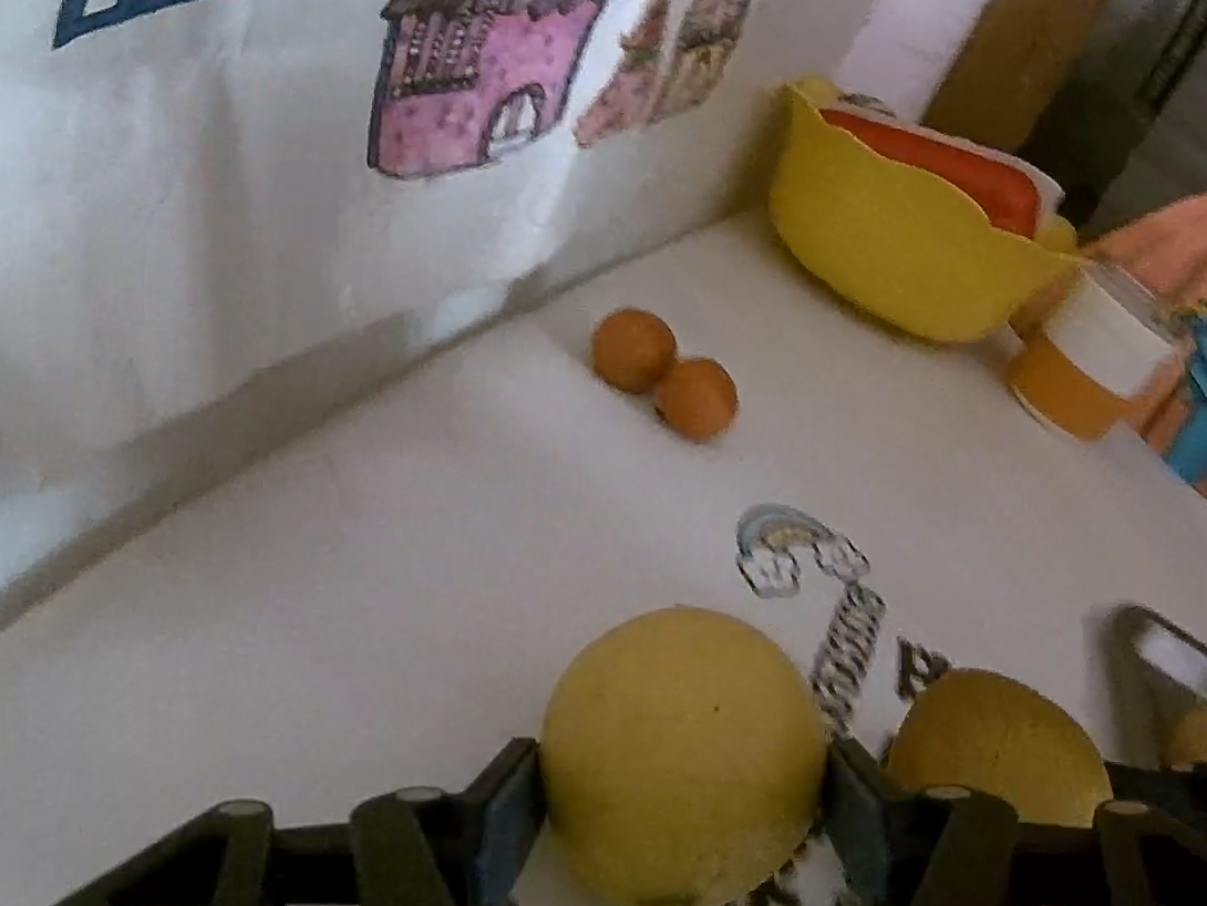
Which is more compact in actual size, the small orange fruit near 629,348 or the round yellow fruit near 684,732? The small orange fruit.
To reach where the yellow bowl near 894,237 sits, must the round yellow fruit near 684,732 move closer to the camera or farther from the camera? Farther.
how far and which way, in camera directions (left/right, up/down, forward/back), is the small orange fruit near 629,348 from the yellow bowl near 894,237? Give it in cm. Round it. 13 centimeters left, 9 centimeters down and 11 centimeters back.
